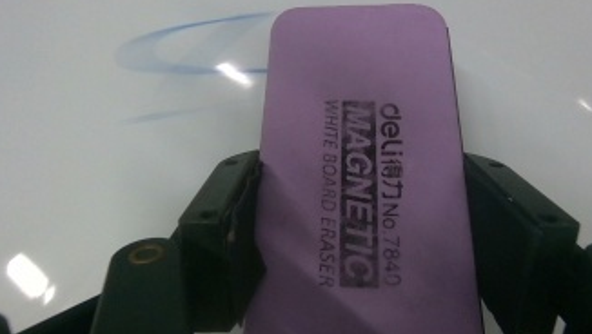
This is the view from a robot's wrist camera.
Estimate depth: the faint curved stroke at (149, 66). Report lengths in m. Leave out the unit.
Answer:
0.145
Estimate depth: the purple whiteboard eraser at (362, 182). Report lengths in m. Leave out the unit.
Answer:
0.084
Estimate depth: point (73, 93). Report lengths in m. Leave out the unit.
Answer:
0.143
Estimate depth: point (418, 124). Report lengths in m. Leave out the unit.
Answer:
0.087
Estimate depth: point (518, 282). Report lengths in m. Leave out the unit.
Answer:
0.067
Estimate depth: point (251, 273). Report lengths in m. Leave out the unit.
Answer:
0.081
